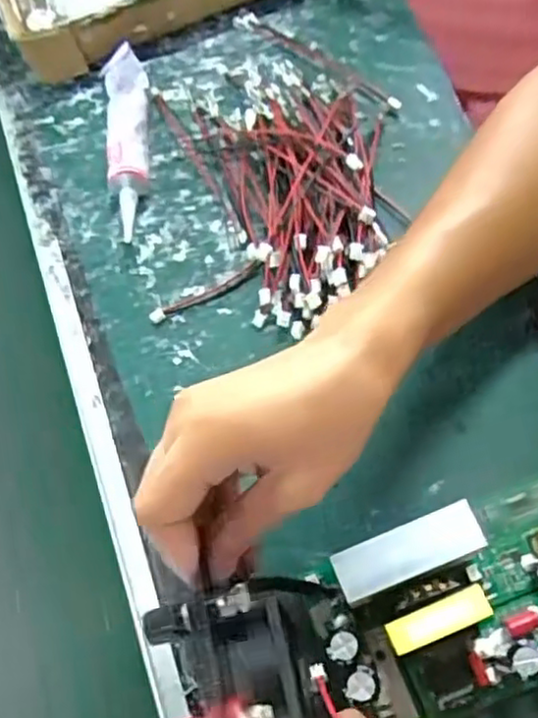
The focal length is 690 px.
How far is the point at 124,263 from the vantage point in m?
0.45

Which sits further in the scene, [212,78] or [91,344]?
[212,78]

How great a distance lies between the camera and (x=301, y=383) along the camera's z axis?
0.28m

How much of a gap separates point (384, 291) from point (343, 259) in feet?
0.31

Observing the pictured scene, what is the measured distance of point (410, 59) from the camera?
47.4 centimetres

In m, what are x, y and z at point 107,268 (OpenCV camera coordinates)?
(-0.102, -0.054, 0.452)

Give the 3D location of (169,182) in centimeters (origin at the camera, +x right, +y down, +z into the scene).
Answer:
(-6.4, -11.1, 47.0)

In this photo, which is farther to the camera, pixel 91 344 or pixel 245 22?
pixel 245 22

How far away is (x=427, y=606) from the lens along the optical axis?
29.6 cm

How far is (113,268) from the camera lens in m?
0.45

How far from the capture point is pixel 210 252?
0.45 m

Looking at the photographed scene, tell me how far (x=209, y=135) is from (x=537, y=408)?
0.27 meters

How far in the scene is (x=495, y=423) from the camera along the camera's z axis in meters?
0.38

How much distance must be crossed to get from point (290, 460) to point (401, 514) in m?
0.12

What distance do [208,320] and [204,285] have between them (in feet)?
0.08

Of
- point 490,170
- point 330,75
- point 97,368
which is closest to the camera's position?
point 490,170

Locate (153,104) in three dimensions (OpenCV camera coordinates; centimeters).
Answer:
(-7.5, -16.4, 48.9)

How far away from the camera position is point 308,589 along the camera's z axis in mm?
331

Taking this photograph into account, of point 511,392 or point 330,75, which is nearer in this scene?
point 511,392

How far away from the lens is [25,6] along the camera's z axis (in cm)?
56.9

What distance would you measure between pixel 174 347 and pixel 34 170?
0.557 ft

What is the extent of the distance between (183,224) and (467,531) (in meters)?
0.27

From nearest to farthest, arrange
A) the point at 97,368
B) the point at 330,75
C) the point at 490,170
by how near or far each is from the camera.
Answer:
the point at 490,170, the point at 97,368, the point at 330,75
